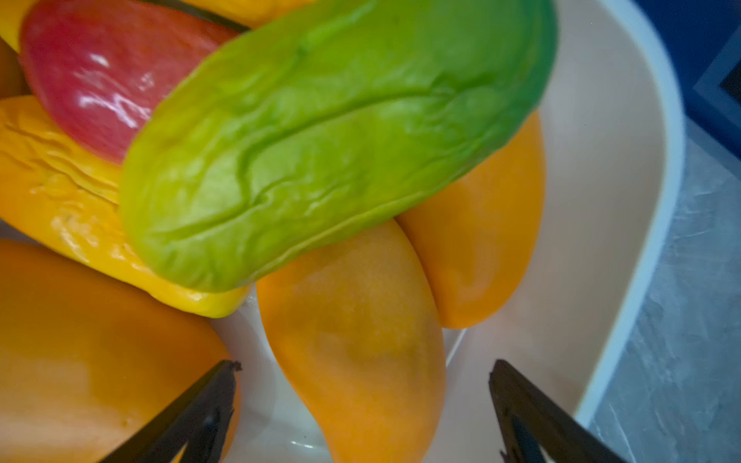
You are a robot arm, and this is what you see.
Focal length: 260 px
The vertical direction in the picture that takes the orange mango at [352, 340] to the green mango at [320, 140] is up.
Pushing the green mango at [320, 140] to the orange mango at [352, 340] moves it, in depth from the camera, farther
